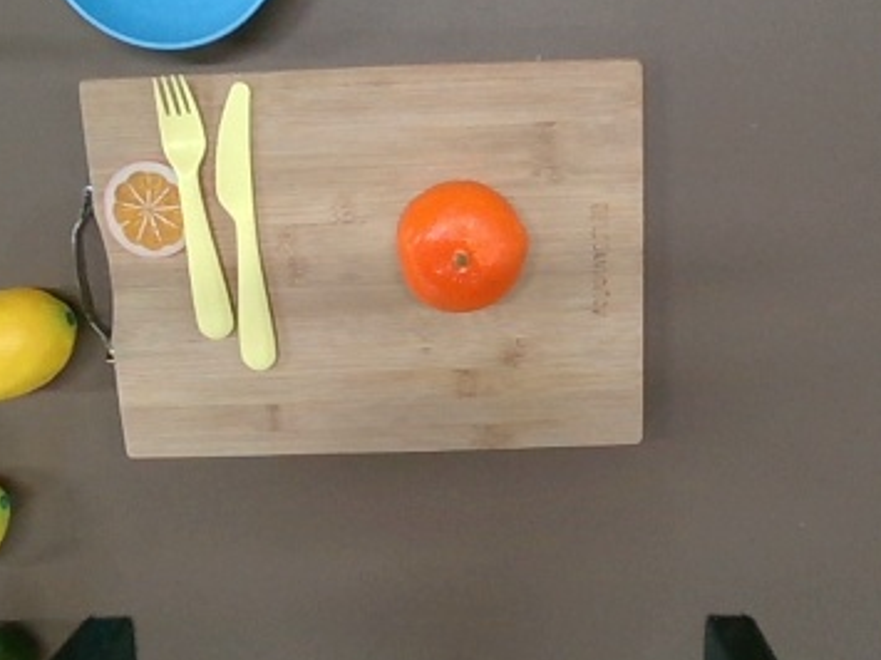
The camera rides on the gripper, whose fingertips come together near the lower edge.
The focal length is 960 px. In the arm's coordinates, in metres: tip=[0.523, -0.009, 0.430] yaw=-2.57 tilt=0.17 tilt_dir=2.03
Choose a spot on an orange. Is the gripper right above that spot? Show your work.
Orange: at (462, 236)
Where the gripper would land: (478, 213)
Offset right in the picture ≈ -0.008 m
Offset up in the picture ≈ -0.011 m
Picture right, in the arm's axes = (cos(yaw), sin(yaw)) = (cos(-2.57), sin(-2.57)) = (-0.841, -0.541)
Picture up, in the arm's axes = (-sin(yaw), cos(yaw)) = (0.541, -0.841)
Move = offset right * picture right + offset up * picture up = -0.008 * (-0.841, -0.541) + (-0.011) * (0.541, -0.841) = (0.001, 0.014) m
Target = tip + move = (0.523, -0.009) + (0.001, 0.014) = (0.524, 0.005) m
Length of the move = sqrt(0.001^2 + 0.014^2) = 0.014 m
Lined up (within 0.02 m)? 0.014 < 0.02, so yes
